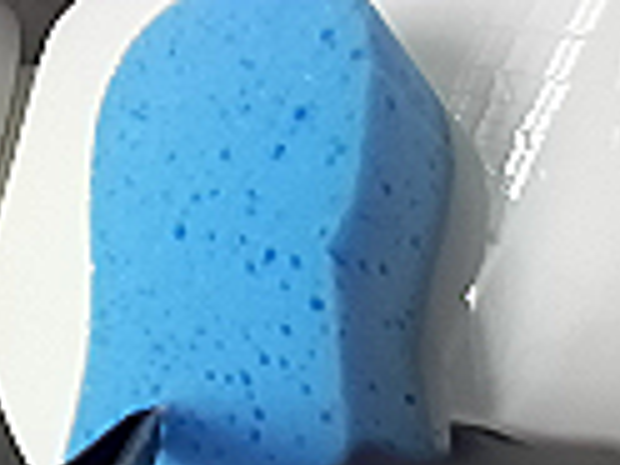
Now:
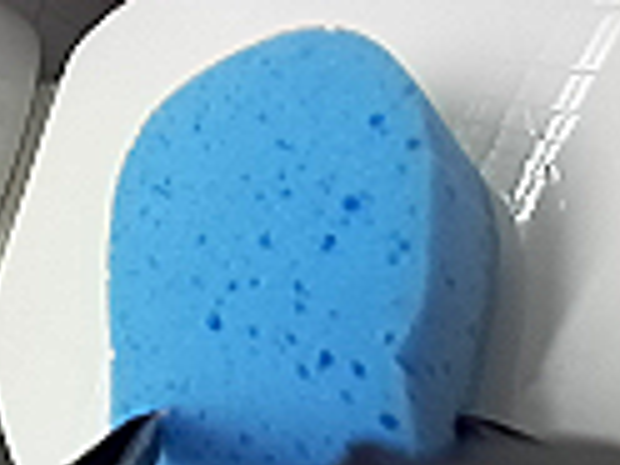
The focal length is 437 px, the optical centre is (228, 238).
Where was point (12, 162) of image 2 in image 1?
out of view
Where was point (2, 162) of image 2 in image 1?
out of view
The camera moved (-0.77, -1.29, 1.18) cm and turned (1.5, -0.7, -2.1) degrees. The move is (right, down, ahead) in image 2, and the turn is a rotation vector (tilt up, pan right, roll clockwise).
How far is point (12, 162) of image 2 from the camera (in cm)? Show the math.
Match in image 1: out of view, so can't triangulate
Estimated depth ≈ 45.4 cm
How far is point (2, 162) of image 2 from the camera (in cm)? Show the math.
Match in image 1: out of view, so can't triangulate
Estimated depth ≈ 44.4 cm
